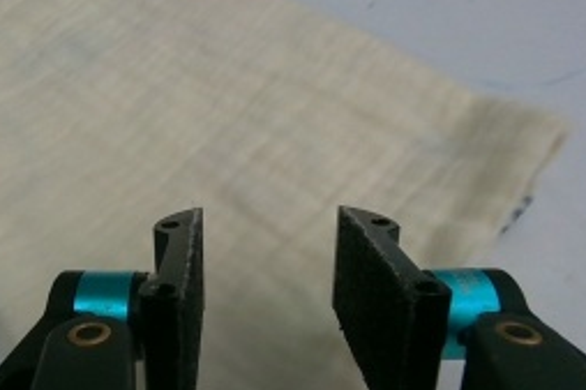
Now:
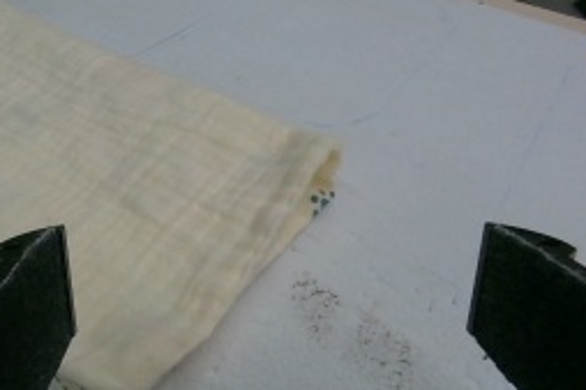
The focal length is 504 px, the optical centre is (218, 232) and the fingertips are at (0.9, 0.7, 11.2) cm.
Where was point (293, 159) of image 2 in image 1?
[491, 148]
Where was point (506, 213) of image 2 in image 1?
out of view
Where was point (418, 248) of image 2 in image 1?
out of view
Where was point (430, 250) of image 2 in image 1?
out of view
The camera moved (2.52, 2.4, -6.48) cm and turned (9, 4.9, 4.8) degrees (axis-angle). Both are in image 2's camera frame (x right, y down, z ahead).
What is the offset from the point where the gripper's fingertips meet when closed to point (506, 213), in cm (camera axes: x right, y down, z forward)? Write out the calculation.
Match in image 1: out of view, so can't triangulate
Depth ≈ 21.2 cm
Right of the camera = (x - centre x) * depth / focal length = (506 - 218) * 21.2 / 504 = 12.1 cm
Down from the camera = (y - centre y) * depth / focal length = (213 - 232) * 21.2 / 504 = -0.8 cm
From the fingertips = (right, down, depth) - fingertips = (12.1, -0.8, 21.2) - (0.9, 0.7, 11.2) = (11.2, -1.5, 10.0) cm
Between the fingers? no
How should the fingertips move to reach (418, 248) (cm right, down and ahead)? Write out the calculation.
Match in image 1: out of view, so can't triangulate
Depth ≈ 19.8 cm
Right of the camera = (x - centre x) * depth / focal length = (418 - 218) * 19.8 / 504 = 7.9 cm
Down from the camera = (y - centre y) * depth / focal length = (248 - 232) * 19.8 / 504 = 0.6 cm
From the fingertips = (right, down, depth) - fingertips = (7.9, 0.6, 19.8) - (0.9, 0.7, 11.2) = (7.0, -0.1, 8.6) cm
Between the fingers? no
